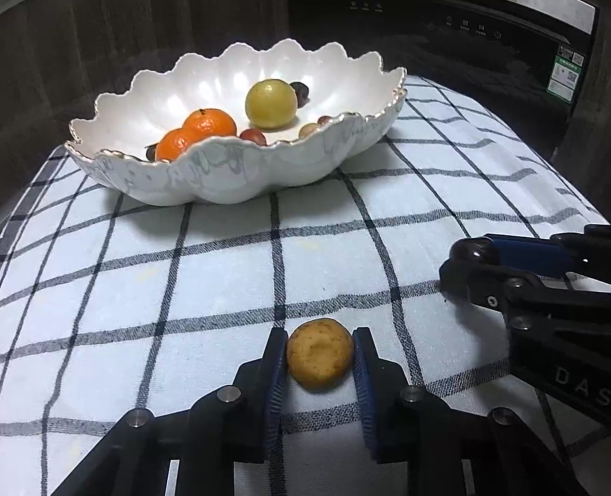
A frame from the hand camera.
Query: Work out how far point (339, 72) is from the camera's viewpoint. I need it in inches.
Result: 11.3 in.
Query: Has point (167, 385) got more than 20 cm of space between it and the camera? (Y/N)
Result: N.
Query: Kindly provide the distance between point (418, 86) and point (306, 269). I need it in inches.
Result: 13.1 in.
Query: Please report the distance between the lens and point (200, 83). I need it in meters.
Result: 0.308 m.
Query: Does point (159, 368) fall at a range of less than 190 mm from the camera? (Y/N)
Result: Y.
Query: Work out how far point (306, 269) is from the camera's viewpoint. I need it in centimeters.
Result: 16.6 cm.
